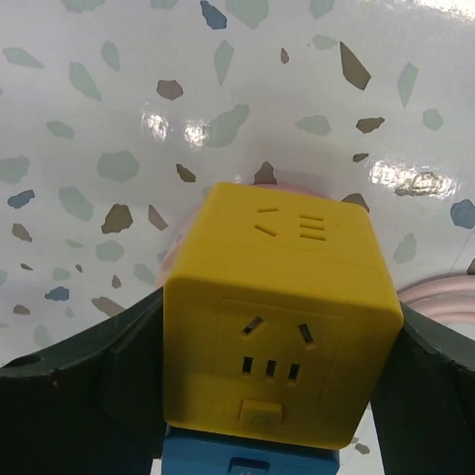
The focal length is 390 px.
**Question:** Turning the picture a quarter turn clockwise, is the yellow cube at (282, 324) then above or below the matching blue cube at (192, 452)?
**Answer:** below

**Question:** If the photo is trimmed a little at a time from the bottom, which of the yellow cube at (282, 324) or the matching blue cube at (192, 452) gets cut off first?
**Answer:** the matching blue cube

**Question:** Counting items across the picture from one side, which side, left or right, should you count from for the matching blue cube at (192, 452) to be counted before the yellow cube at (282, 324)?
**Answer:** left

**Question:** Suppose you tipped the photo onto its side so its top edge faced right. Which of the yellow cube at (282, 324) or the matching blue cube at (192, 452) would sit nearer the left edge?
**Answer:** the matching blue cube

